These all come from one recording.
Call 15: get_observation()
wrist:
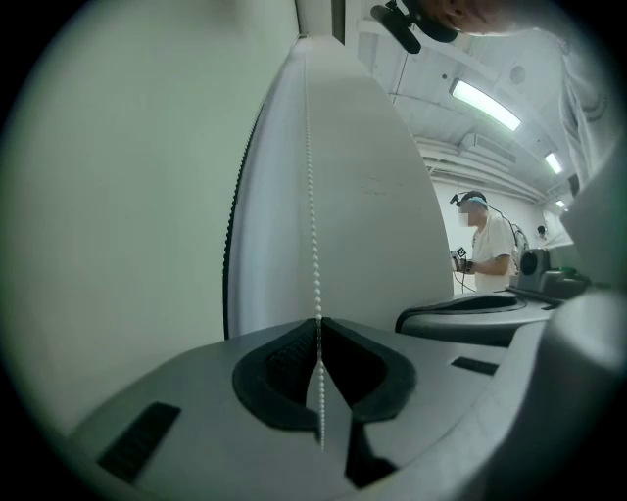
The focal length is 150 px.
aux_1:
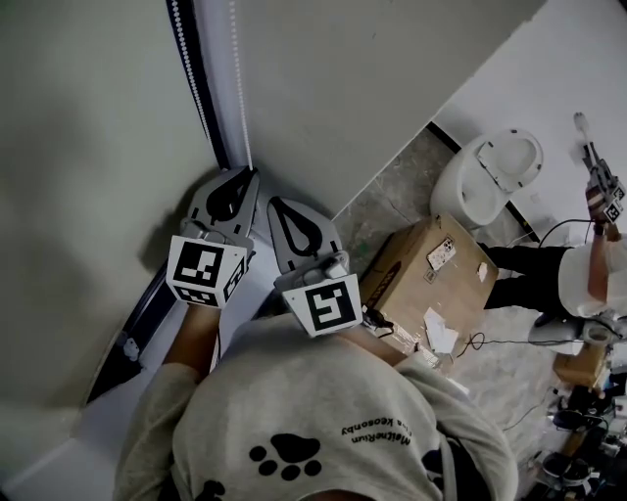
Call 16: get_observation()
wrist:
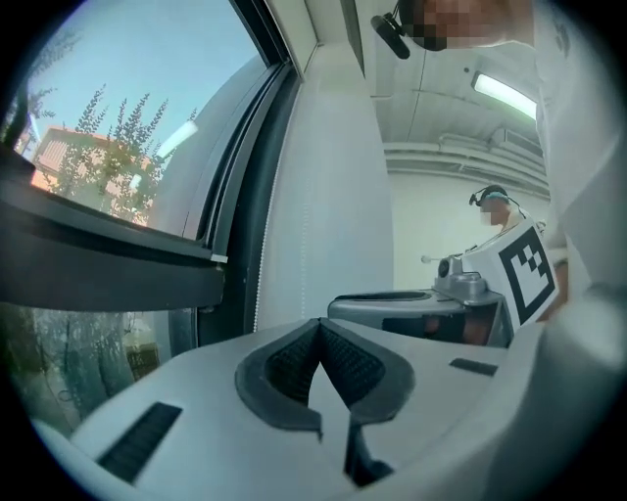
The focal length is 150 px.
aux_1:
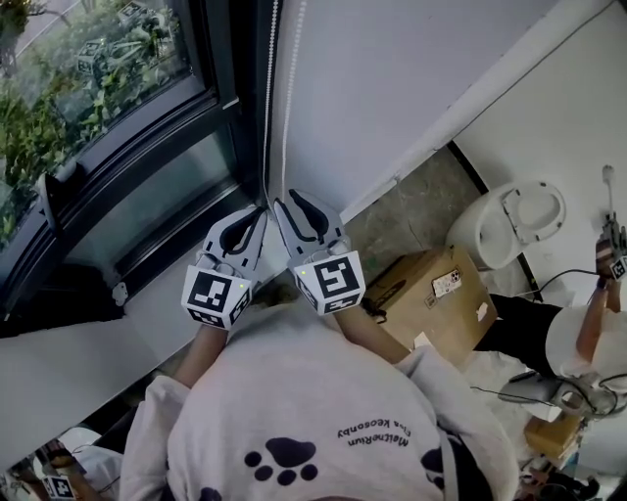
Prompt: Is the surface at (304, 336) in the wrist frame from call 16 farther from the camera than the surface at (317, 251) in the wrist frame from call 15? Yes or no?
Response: no

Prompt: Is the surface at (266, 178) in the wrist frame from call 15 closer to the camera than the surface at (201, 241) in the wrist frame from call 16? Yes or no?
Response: yes

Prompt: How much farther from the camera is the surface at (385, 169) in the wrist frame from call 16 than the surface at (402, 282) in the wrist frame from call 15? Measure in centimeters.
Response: 11.1

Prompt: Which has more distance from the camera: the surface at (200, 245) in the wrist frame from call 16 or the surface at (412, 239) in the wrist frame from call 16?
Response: surface at (412, 239) in the wrist frame from call 16

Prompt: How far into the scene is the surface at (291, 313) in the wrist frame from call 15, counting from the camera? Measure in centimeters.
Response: 12.4

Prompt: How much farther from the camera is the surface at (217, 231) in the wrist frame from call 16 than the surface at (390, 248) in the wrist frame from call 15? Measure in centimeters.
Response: 7.8

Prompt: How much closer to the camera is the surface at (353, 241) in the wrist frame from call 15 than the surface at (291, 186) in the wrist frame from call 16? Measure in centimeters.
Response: 14.7

